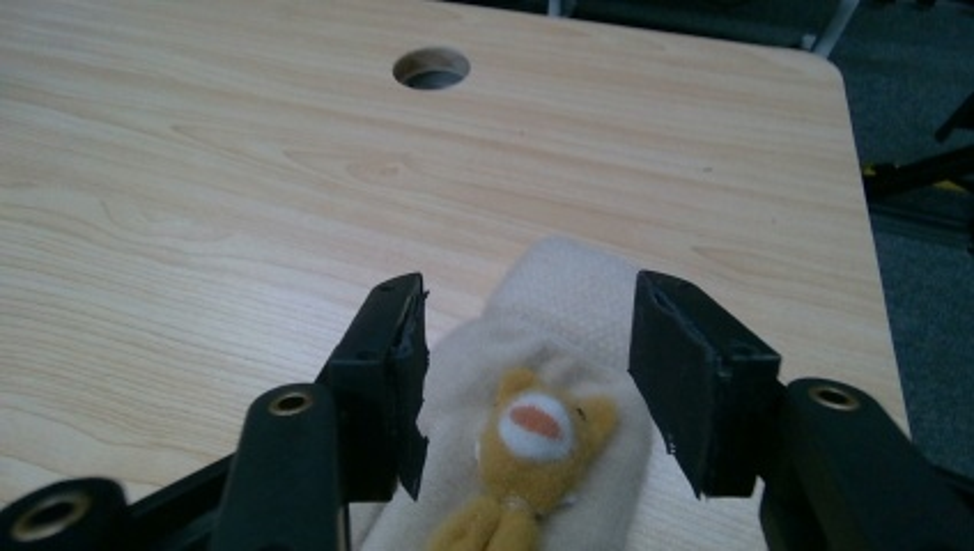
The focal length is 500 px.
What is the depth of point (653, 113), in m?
0.295
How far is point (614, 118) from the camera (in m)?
0.292
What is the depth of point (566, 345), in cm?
18.3
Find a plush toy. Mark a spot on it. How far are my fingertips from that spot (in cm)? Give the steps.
Where the fingertips would meet: pixel (525, 304), depth ≈ 11.2 cm
Plush toy: pixel (550, 430), depth ≈ 15.0 cm
Forward = object depth − fingertip depth = 15.0 − 11.2 = 3.8 cm
Right of the fingertips ≈ 1.0 cm
Down from the fingertips ≈ 4.0 cm
Total distance = √(forward² + right² + down²) = √(3.8² + 1.0² + 4.0²) = 5.6 cm
